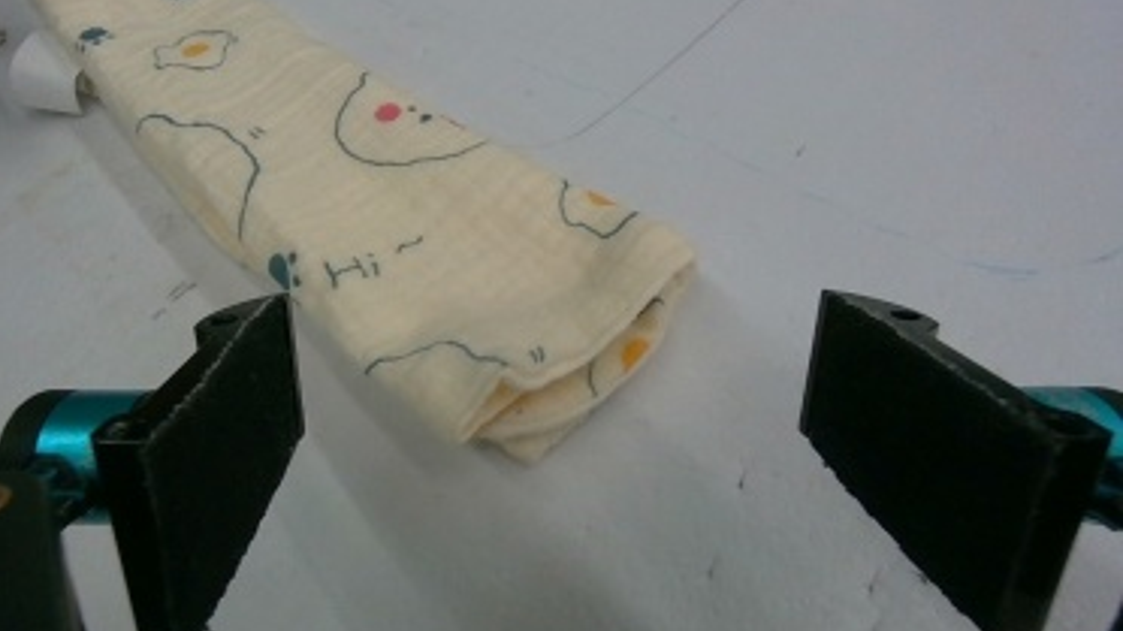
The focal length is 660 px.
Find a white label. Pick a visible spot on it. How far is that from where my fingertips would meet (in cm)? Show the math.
Where the fingertips would meet: at (533, 342), depth ≈ 11.2 cm
White label: at (37, 70), depth ≈ 25.9 cm
Forward = object depth − fingertip depth = 25.9 − 11.2 = 14.7 cm
Right of the fingertips ≈ -18.5 cm
Down from the fingertips ≈ -9.9 cm
Total distance = √(forward² + right² + down²) = √(14.7² + (-18.5)² + (-9.9)²) = 25.6 cm
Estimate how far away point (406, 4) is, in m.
0.268
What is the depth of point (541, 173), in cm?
16.9
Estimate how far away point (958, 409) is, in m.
0.072
